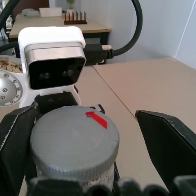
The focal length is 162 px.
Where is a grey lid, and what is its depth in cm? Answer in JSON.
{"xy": [73, 138], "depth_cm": 8.2}
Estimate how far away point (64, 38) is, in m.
0.113
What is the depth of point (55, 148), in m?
0.078
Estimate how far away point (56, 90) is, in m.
0.150
